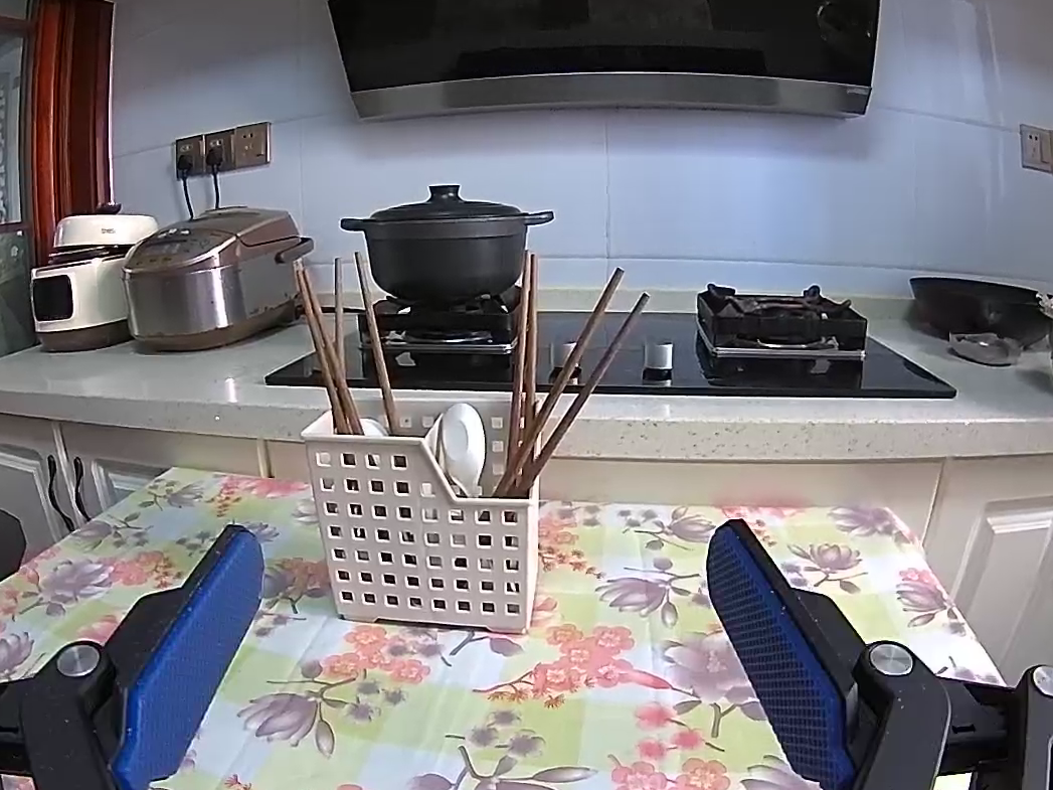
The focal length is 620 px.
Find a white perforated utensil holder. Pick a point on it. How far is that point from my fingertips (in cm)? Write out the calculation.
Where the fingertips would meet: pixel (492, 539), depth ≈ 12.9 cm
White perforated utensil holder: pixel (423, 555), depth ≈ 39.1 cm
Forward = object depth − fingertip depth = 39.1 − 12.9 = 26.2 cm
Right of the fingertips ≈ -4.2 cm
Down from the fingertips ≈ 8.5 cm
Total distance = √(forward² + right² + down²) = √(26.2² + (-4.2)² + 8.5²) = 27.9 cm
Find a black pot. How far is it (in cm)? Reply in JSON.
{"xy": [441, 250], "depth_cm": 77.5}
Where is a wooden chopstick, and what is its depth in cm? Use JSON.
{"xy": [530, 473], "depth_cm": 38.8}
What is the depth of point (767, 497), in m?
0.55
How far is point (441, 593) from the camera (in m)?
0.40
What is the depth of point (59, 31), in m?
1.10
